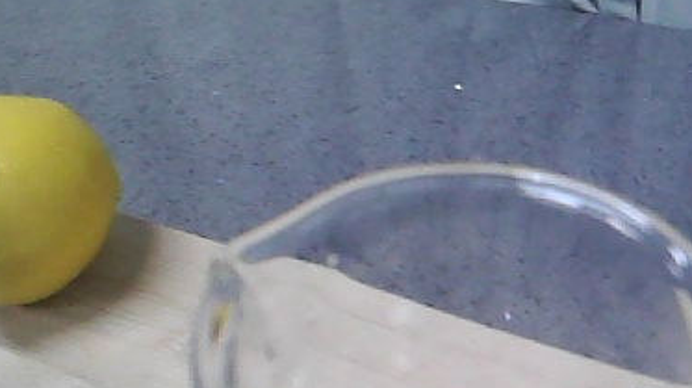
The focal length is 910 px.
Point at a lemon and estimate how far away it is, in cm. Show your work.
Pixel: (2, 199)
Edge pixels: (3, 95), (3, 303)
Span in pixels = 303 - 95 = 208 px
Physical span ~ 6.8 cm
Distance = focal length * physical span / span in pixels = 910 * 6.8 / 208 = 29.8 cm
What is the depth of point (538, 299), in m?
0.119
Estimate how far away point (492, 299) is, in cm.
12.0
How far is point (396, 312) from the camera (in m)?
0.119
